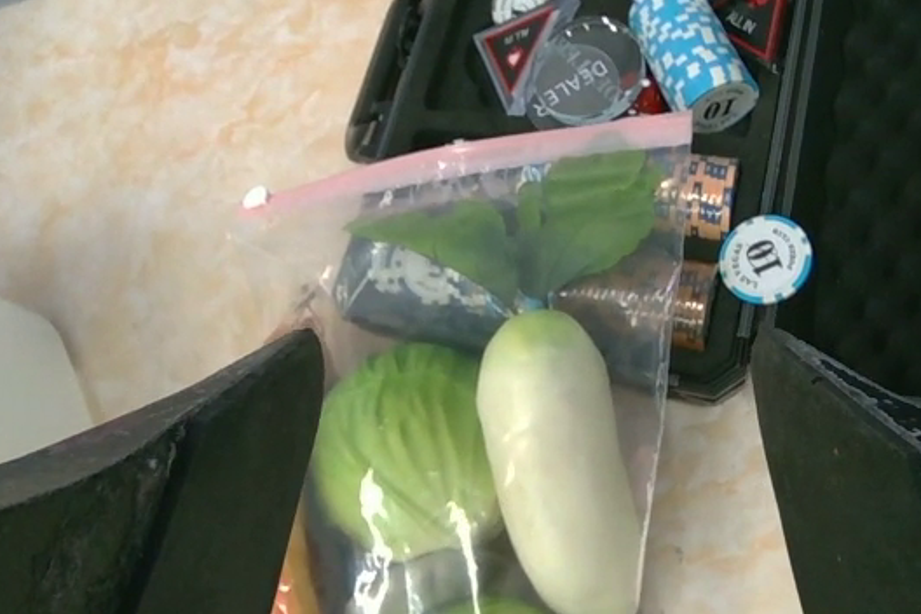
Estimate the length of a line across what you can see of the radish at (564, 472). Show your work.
Actual span ≈ 5.2 cm
Opposite edges: (496, 488), (622, 460)
Span in pixels = √((622 − 496)² + (488 − 460)²) = 129 px
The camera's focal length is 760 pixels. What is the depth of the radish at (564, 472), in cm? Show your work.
Depth = focal length × actual span / span in pixels = 760 × 5.2 / 129 = 30.6 cm
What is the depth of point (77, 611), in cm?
7.0
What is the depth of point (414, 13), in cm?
48.7
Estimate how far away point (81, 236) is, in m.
0.522
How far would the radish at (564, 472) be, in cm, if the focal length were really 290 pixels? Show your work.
Depth = focal length × actual span / span in pixels = 290 × 5.2 / 129 = 11.7 cm
